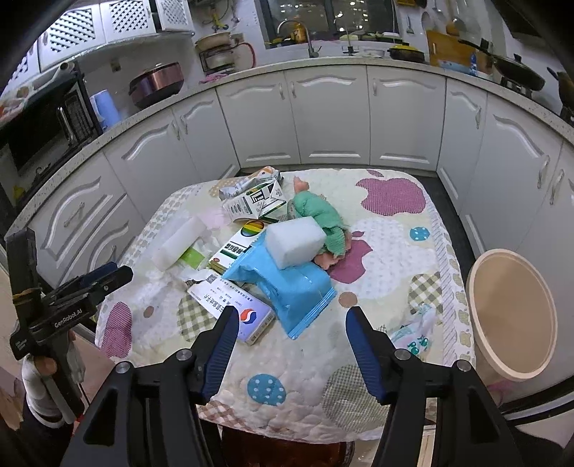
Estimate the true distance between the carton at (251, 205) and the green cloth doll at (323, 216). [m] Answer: around 0.094 metres
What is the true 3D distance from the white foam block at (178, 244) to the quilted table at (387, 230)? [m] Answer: around 0.298 metres
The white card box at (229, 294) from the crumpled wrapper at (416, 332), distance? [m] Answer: around 0.202 metres
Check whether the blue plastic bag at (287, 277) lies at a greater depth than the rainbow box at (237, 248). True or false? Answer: false
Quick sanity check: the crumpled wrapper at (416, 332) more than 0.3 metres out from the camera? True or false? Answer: false
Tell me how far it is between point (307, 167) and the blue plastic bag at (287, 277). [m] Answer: around 1.339 metres
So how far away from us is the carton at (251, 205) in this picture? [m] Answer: around 0.258 metres
